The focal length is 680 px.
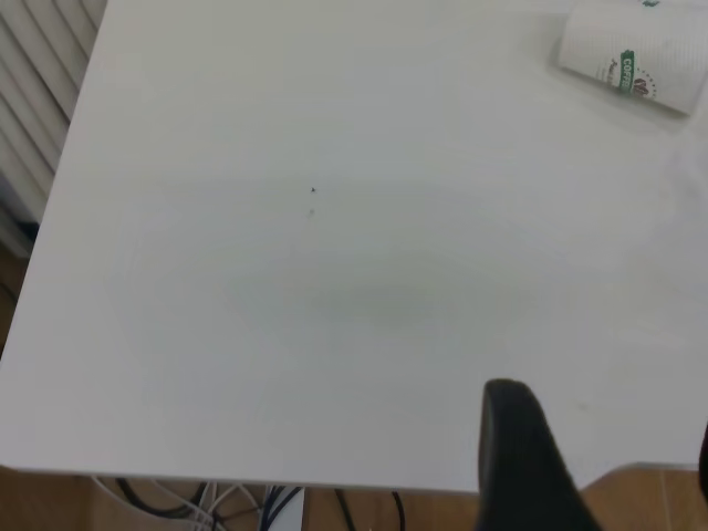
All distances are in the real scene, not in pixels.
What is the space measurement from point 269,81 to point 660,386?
0.419m

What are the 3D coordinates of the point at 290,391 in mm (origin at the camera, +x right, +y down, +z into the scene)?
(-52, 87, 499)

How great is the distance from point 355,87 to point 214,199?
0.546 feet

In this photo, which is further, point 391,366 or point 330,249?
point 330,249

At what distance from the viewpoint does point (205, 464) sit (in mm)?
479

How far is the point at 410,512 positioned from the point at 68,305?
98.1 centimetres

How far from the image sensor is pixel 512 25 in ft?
2.104

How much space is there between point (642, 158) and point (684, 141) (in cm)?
4.1

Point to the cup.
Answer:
(637, 61)

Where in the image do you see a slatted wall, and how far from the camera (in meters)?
[34, 100], 1.083 meters

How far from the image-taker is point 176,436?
0.488 metres

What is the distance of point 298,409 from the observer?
1.615ft

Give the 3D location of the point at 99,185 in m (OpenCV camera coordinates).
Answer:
(-0.225, -0.076, 0.585)

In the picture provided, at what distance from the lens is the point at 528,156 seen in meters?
0.578

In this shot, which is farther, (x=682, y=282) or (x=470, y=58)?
(x=470, y=58)

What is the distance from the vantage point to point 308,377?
503 mm

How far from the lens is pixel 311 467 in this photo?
47.5 centimetres

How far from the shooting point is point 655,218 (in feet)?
1.793
